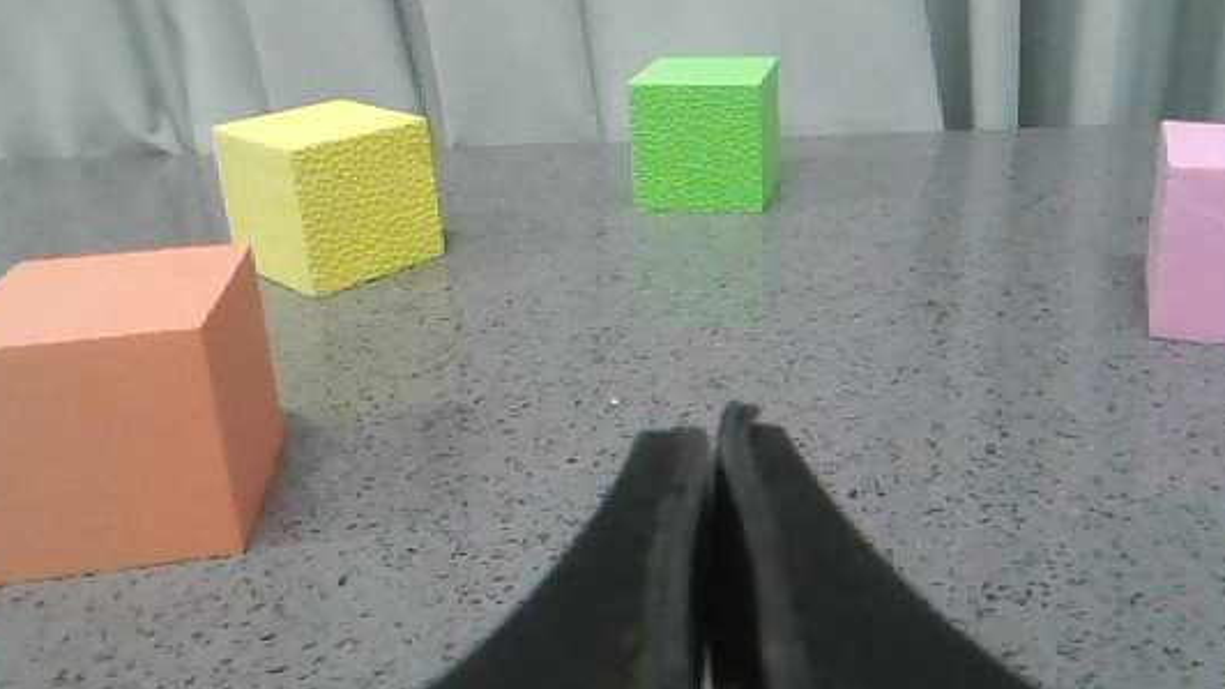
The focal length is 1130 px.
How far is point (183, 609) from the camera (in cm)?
26.3
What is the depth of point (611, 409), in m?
0.346
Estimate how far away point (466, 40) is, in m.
0.625
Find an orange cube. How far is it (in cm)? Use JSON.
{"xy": [116, 406], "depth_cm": 26.3}
